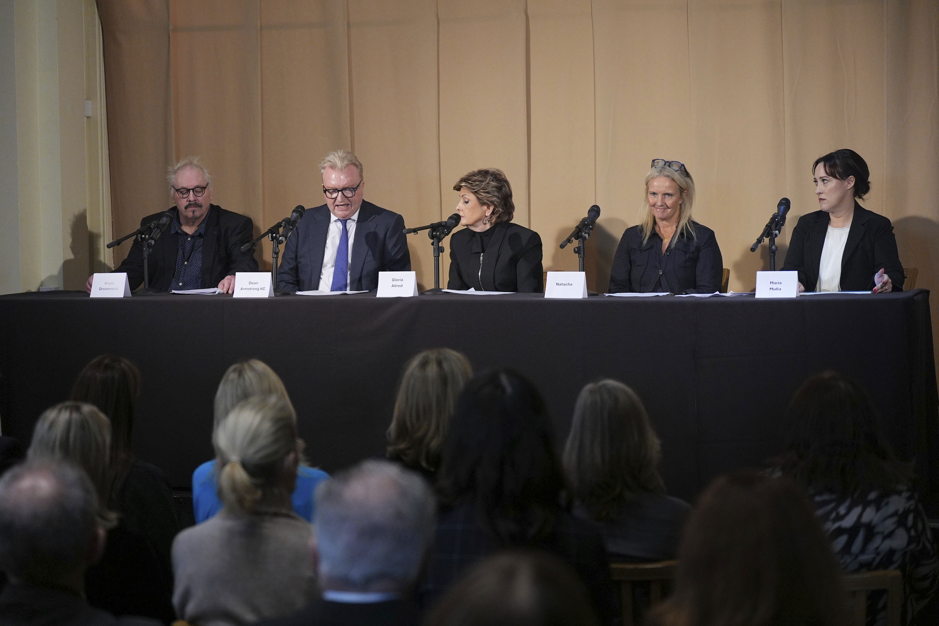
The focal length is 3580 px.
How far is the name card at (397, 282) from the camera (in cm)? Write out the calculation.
Endpoints: (377, 285), (416, 284)
Actual size: about 14.4 cm
Apparent size = sqrt((416 - 377)^2 + (285 - 284)^2) = 39 px
Depth = focal length * actual size / apparent size = 3580 * 14.4 / 39 = 1321.8 cm
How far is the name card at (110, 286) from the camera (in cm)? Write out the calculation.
Endpoints: (89, 295), (131, 294)
Actual size: about 15.7 cm
Apparent size = sqrt((131 - 89)^2 + (295 - 294)^2) = 42 px
Depth = focal length * actual size / apparent size = 3580 * 15.7 / 42 = 1338.2 cm
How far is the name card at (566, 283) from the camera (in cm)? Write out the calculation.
Endpoints: (545, 290), (587, 290)
Actual size: about 15.4 cm
Apparent size = 587 - 545 = 42 px
Depth = focal length * actual size / apparent size = 3580 * 15.4 / 42 = 1312.7 cm
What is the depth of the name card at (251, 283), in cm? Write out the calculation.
Endpoints: (233, 293), (274, 293)
Actual size: about 15.2 cm
Apparent size = 274 - 233 = 41 px
Depth = focal length * actual size / apparent size = 3580 * 15.2 / 41 = 1327.2 cm
